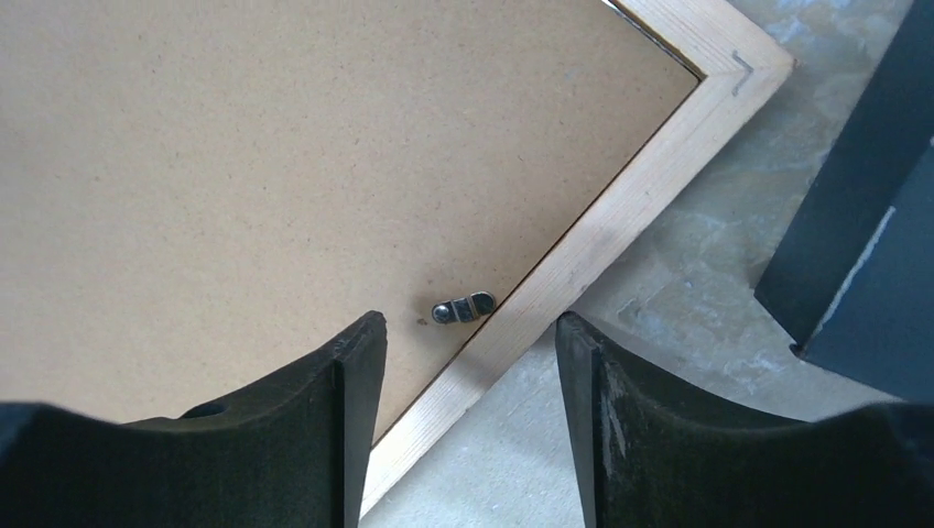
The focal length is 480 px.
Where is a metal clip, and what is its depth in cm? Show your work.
Position in the image: (462, 310)
Edges: (432, 319), (495, 301)
Size in the image = √((495 - 432)² + (319 - 301)²) = 66 px
Actual size ≈ 2.3 cm
Depth = focal length × actual size / size in the image = 480 × 2.3 / 66 = 16.7 cm
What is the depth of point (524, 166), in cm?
15.0
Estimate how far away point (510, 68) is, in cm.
14.5
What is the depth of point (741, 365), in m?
0.151
